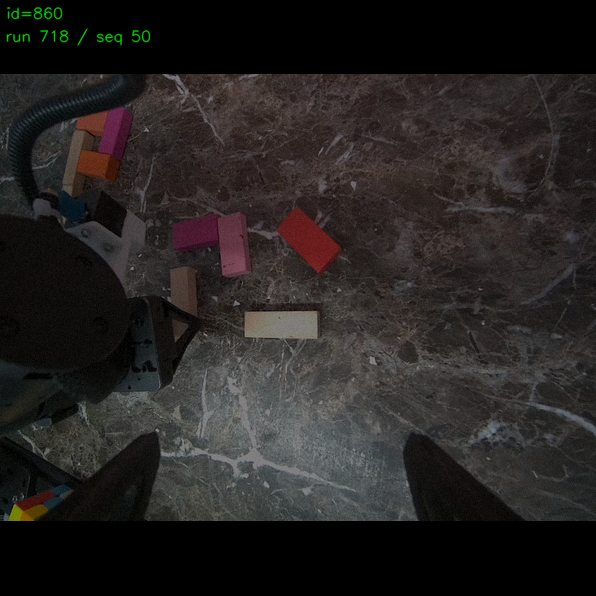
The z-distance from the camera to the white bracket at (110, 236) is 182 millimetres.
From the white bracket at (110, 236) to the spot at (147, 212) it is 156 millimetres.
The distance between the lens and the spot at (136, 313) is 176 millimetres.
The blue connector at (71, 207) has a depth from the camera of 169 millimetres.
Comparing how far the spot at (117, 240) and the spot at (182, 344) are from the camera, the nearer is the spot at (117, 240).
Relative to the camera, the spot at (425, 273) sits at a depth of 230 millimetres.
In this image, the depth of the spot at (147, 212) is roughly 316 millimetres.
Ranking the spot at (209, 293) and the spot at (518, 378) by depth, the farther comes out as the spot at (209, 293).
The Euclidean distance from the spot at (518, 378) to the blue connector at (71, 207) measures 356 millimetres.
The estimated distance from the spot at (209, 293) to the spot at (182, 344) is 65 millimetres.
